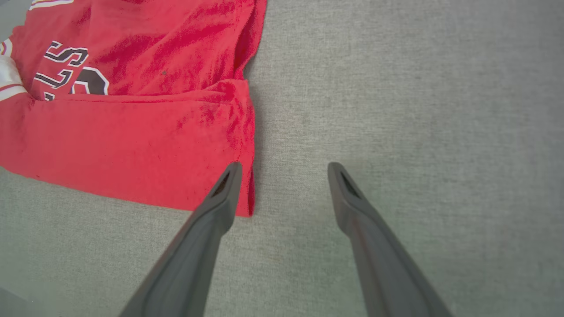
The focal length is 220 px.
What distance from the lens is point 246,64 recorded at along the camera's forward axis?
17.7cm

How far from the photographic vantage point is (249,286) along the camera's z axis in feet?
0.490

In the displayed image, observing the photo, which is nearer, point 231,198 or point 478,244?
point 231,198

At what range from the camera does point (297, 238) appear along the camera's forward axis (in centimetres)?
14.6

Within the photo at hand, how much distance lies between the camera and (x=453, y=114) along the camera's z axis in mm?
137

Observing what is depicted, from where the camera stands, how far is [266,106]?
0.165m

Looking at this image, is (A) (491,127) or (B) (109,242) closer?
(A) (491,127)

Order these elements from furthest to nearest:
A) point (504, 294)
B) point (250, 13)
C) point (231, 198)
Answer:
point (250, 13)
point (504, 294)
point (231, 198)

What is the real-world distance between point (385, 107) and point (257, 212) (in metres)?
0.114

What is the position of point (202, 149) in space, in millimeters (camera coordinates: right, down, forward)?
(-59, -5, 162)

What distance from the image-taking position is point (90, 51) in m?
0.196

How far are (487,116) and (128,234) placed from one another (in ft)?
0.910

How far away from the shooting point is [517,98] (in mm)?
131

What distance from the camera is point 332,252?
0.140 meters

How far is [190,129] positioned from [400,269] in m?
0.154

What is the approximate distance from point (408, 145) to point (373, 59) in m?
0.067

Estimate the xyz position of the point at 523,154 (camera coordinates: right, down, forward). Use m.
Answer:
(0.147, -0.001, 0.125)

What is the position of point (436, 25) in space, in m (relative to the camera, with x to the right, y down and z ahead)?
(0.111, -0.094, 0.151)

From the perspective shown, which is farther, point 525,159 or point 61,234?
point 61,234

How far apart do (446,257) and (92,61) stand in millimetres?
315

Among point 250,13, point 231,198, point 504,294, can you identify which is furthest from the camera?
point 250,13

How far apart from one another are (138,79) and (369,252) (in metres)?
0.227

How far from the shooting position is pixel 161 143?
170 mm
